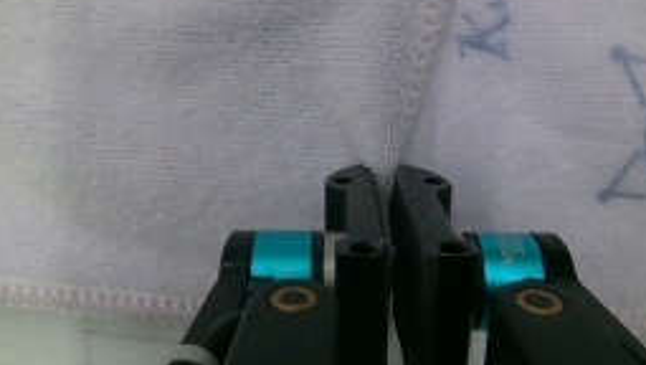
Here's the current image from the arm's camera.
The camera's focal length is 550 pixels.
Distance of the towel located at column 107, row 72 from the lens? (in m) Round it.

Approximately 0.12 m

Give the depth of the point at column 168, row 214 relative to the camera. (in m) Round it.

Approximately 0.11 m

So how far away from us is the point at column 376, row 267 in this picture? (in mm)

Approximately 78 mm

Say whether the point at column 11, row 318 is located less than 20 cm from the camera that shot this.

Yes

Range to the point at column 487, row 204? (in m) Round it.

Approximately 0.10 m

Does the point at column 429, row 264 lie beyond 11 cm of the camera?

No

